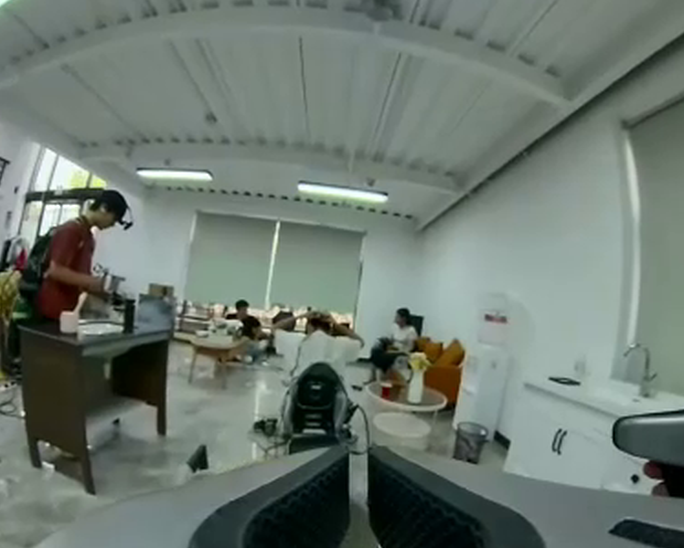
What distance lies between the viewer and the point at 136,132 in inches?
116.00

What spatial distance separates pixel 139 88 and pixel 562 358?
14.004 ft

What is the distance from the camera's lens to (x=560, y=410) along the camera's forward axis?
1.00 m

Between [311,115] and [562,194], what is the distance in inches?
93.01

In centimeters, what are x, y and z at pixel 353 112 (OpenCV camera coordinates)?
(10.1, -156.4, 252.5)

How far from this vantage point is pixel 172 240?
4274mm

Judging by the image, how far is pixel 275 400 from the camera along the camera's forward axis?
2.46 metres

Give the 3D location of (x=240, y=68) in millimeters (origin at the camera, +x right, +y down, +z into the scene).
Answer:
(-851, -1744, 2041)

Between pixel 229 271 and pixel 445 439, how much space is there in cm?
382.3

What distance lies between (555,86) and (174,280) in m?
5.19

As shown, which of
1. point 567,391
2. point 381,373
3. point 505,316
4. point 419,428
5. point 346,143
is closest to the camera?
point 567,391

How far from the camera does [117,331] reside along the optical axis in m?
1.22

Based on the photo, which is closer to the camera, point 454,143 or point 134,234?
point 454,143

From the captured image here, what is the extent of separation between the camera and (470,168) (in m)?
3.06

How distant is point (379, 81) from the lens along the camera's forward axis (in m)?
2.08

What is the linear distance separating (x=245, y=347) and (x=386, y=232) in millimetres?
2816

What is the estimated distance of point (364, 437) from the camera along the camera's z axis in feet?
6.27

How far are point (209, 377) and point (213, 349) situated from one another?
471 mm

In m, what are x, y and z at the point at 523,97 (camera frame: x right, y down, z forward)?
(1.431, -1.479, 1.834)

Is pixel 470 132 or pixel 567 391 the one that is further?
pixel 470 132

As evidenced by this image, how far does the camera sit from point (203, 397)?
2.26m

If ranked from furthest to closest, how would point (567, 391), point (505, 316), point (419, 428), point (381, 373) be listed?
point (381, 373) > point (505, 316) > point (419, 428) > point (567, 391)
